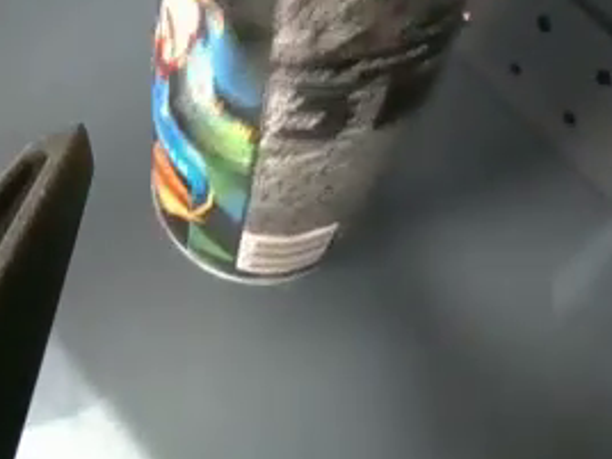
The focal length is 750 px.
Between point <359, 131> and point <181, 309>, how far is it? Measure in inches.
approx. 4.6 inches

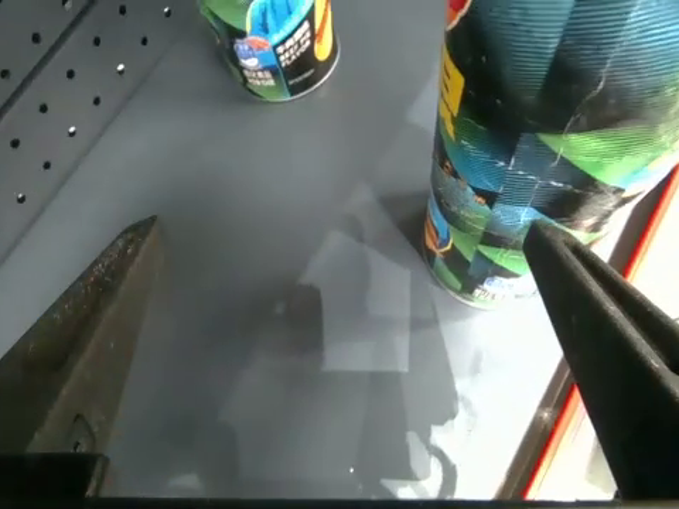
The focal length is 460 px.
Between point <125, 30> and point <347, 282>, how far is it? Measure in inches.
approx. 7.7 inches

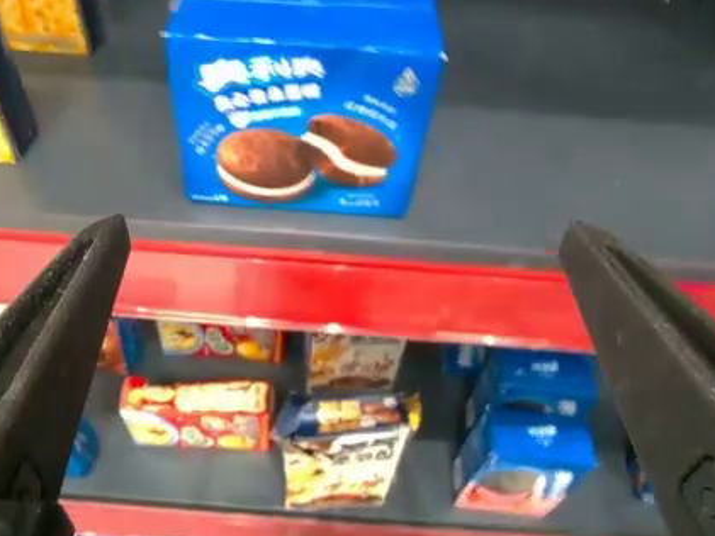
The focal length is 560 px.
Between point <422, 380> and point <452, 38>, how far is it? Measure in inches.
approx. 16.4 inches

